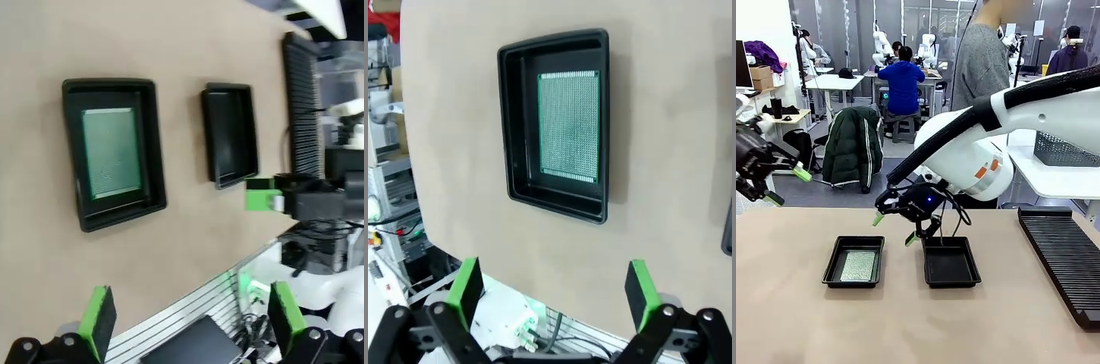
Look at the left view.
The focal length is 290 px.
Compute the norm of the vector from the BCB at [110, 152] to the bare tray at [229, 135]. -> 26.8 centimeters.
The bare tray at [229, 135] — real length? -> 19.7 centimeters.
